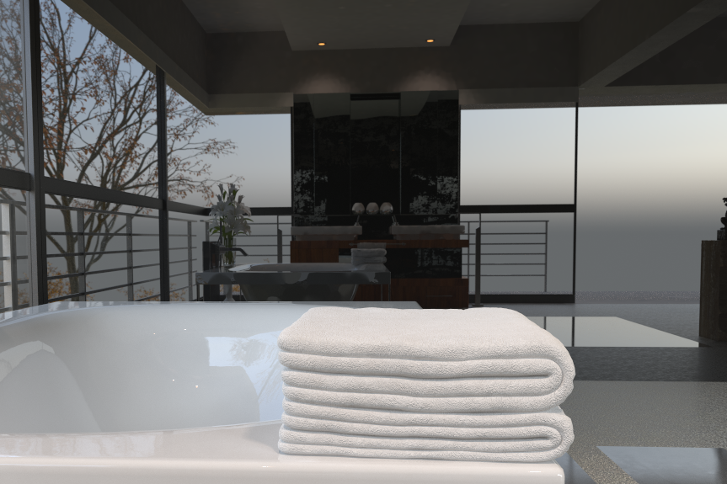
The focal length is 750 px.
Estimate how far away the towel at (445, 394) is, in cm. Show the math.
Edge pixels: (282, 379), (573, 387)
Actual span ≈ 35.7 cm
Apparent span = √((573 − 282)² + (387 − 379)²) = 291 px
Distance from the camera = focal length × actual span / apparent span = 750 × 35.7 / 291 = 92.0 cm
